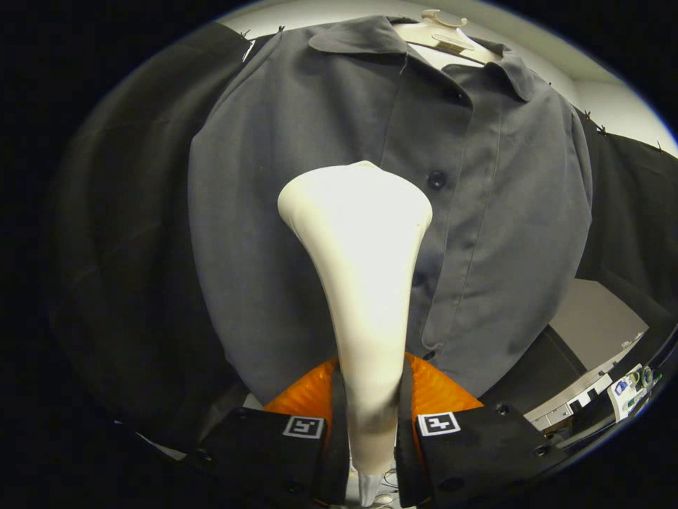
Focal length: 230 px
- straight-line distance the button placket @ (437,181) to the shirt @ (258,212): 0.148 m
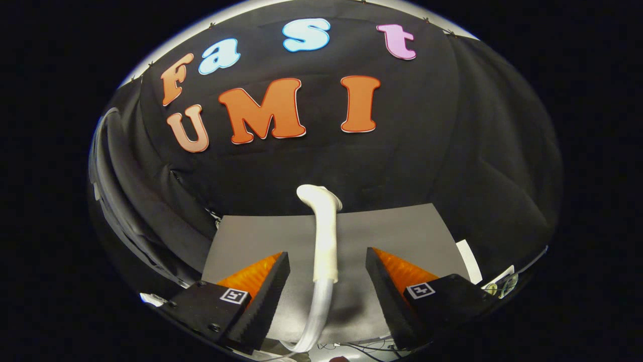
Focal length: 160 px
- straight-line distance the point at (364,280) to the point at (228,96): 0.863 m
